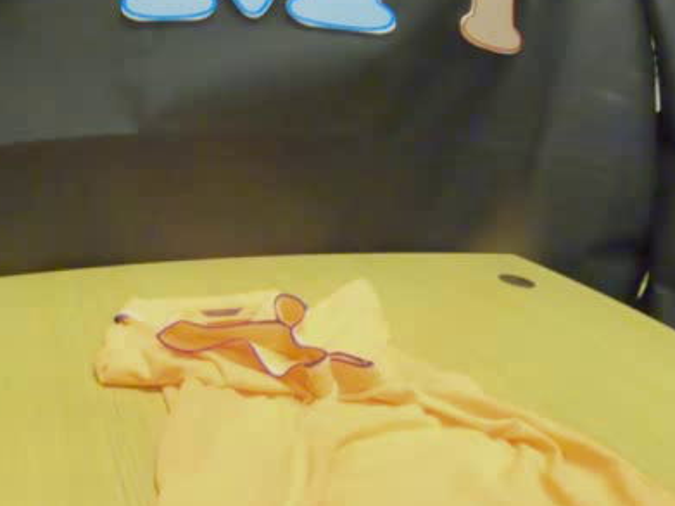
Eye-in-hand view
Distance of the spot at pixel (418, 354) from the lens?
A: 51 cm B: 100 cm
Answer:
A
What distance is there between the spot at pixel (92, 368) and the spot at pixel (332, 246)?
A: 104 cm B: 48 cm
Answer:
B
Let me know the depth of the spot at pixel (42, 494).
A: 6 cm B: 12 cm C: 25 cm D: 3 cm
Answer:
C
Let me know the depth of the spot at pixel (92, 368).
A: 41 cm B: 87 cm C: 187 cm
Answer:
A
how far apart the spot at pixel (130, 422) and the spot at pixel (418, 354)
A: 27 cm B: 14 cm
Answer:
A
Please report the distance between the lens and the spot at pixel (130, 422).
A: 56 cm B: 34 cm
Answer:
B
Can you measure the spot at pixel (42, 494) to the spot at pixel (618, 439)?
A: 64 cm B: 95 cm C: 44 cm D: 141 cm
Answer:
C
